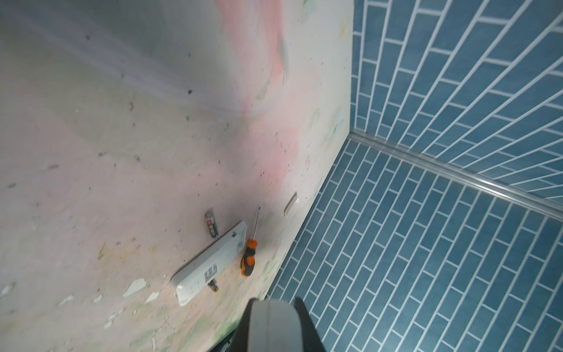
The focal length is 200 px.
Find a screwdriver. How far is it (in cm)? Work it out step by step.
Pixel: (247, 263)
Opposite edges: (245, 276), (259, 206)
Apparent size = √((259 − 245)² + (276 − 206)²) = 71 px
Real size ≈ 14.5 cm
Distance from the camera = focal length × real size / apparent size = 200 × 14.5 / 71 = 40.8 cm
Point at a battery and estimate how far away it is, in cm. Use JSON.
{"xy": [210, 216], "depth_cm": 23.9}
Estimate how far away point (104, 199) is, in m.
0.14
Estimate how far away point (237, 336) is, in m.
0.07
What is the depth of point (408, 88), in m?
0.47
